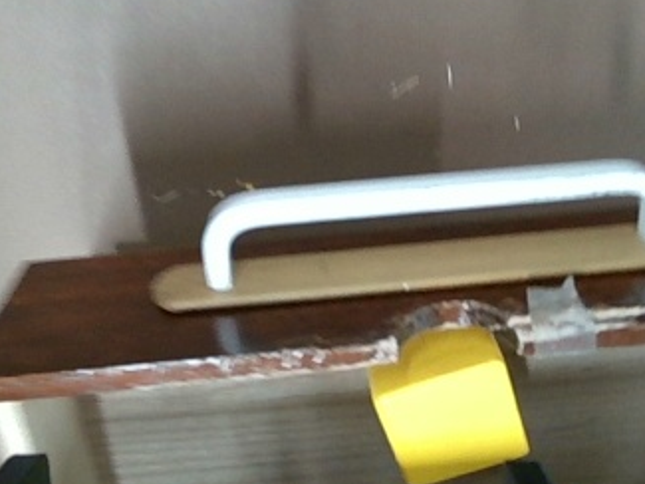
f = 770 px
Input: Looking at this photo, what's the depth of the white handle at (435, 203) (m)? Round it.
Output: 0.26 meters
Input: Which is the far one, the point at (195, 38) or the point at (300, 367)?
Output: the point at (195, 38)
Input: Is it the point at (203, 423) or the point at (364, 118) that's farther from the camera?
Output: the point at (364, 118)
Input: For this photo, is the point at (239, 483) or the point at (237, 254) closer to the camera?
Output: the point at (237, 254)
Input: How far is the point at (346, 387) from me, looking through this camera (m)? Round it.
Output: 0.33 meters
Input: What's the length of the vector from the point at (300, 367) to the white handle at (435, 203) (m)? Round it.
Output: 0.07 meters
